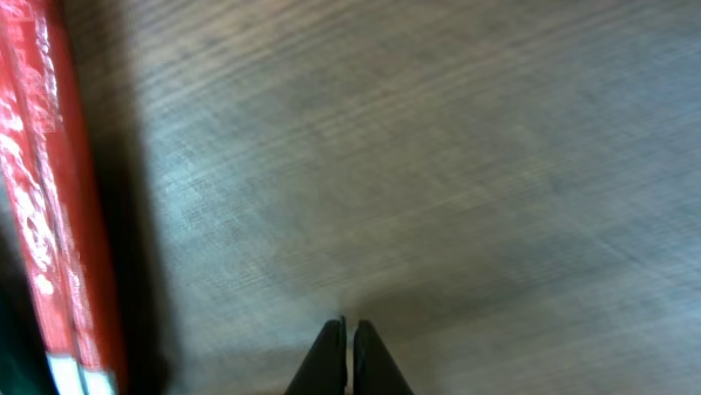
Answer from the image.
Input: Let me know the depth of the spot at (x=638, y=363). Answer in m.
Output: 0.097 meters
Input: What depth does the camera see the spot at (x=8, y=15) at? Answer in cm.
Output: 8.0 centimeters
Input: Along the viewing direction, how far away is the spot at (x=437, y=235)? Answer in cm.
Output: 9.6 centimeters
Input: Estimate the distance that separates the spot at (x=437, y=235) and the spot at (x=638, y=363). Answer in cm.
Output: 6.2 centimeters
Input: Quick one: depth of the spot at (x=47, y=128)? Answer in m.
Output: 0.086 meters
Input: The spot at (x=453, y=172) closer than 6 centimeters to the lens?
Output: No
